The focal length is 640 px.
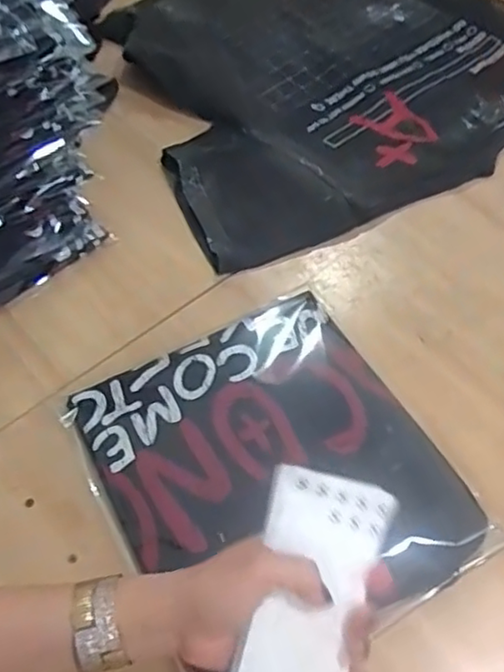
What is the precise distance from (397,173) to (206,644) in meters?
0.627

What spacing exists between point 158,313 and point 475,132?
20.07 inches

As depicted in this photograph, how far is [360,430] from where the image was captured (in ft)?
1.930

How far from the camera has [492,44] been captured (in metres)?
0.984

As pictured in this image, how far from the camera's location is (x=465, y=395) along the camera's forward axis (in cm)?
64.2

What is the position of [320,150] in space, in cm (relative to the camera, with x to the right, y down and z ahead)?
(9.1, -24.6, 84.9)

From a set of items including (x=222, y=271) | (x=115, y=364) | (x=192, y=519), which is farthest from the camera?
(x=222, y=271)

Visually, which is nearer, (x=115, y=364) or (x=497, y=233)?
(x=115, y=364)

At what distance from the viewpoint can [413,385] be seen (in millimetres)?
648

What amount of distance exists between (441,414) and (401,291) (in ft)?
0.509

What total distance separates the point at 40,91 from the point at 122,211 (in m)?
0.169

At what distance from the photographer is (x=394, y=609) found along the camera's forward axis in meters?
0.518

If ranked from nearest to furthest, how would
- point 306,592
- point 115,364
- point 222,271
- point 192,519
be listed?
point 306,592 → point 192,519 → point 115,364 → point 222,271

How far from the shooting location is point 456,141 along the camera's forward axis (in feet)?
2.820

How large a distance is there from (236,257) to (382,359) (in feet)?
0.662

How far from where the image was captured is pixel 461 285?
70.6 centimetres

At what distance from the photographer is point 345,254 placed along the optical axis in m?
0.746

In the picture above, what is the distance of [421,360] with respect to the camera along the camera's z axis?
669 millimetres

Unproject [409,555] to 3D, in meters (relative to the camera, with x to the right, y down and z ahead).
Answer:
(0.133, 0.185, 0.536)

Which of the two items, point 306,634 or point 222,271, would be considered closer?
point 306,634

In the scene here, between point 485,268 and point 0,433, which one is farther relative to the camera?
point 485,268

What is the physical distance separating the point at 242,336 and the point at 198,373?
0.063 m

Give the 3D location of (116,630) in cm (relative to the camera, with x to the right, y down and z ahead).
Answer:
(-7.6, 16.7, 36.7)
